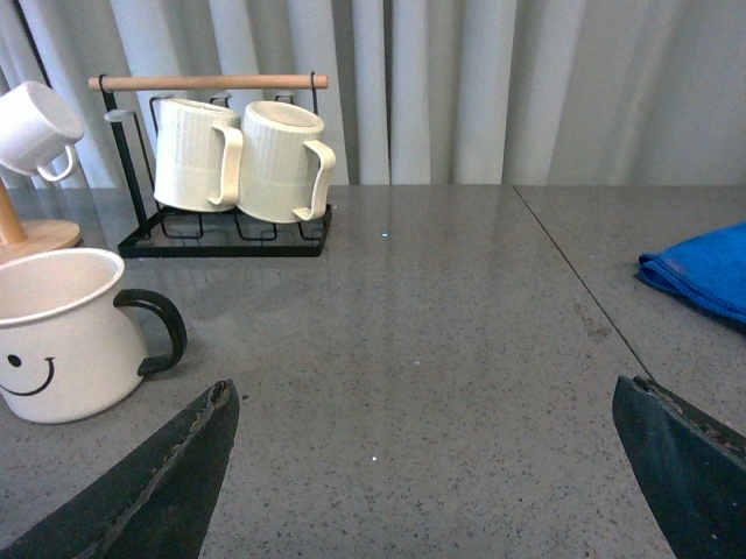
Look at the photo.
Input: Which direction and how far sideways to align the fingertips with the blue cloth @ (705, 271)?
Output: Right: 11.6 in.
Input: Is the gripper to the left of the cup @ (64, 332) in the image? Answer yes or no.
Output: No.
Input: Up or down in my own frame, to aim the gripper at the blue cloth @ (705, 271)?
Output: Down.
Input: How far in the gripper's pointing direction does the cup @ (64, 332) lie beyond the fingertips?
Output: About 5.6 in.
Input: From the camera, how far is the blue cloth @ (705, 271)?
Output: About 16.6 in.
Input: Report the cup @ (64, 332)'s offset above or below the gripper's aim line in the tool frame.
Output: Down: 3.5 in.
